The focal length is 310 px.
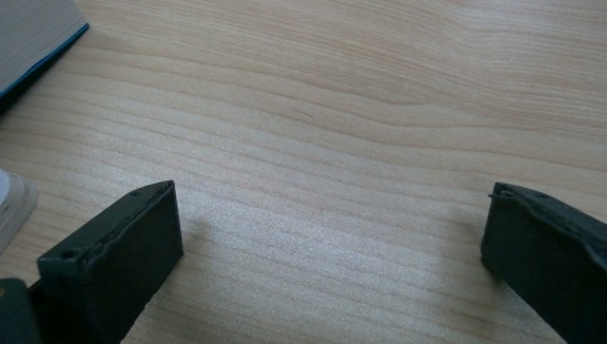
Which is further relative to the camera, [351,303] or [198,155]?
[198,155]

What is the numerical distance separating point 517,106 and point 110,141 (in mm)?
154

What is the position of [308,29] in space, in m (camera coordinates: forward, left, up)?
(0.138, -0.003, 0.064)

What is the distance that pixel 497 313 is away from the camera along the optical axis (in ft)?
0.290

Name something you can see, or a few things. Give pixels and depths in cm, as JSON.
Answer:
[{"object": "book", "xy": [33, 36], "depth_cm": 11.8}]

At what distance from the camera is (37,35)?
0.392 ft

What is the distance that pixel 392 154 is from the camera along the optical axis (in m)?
0.111

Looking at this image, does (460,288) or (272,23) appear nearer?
(460,288)

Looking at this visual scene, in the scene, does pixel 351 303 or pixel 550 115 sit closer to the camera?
pixel 351 303

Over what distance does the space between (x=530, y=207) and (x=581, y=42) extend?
0.370 ft

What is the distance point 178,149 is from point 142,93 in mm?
32

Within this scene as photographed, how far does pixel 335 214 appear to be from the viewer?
101mm

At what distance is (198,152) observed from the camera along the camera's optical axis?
11.1 centimetres

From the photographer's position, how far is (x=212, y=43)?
134 millimetres

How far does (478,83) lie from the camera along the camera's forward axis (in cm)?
12.4

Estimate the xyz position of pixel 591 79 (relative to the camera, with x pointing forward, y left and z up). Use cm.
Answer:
(12.4, -11.6, 3.7)

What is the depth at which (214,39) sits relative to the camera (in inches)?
5.33
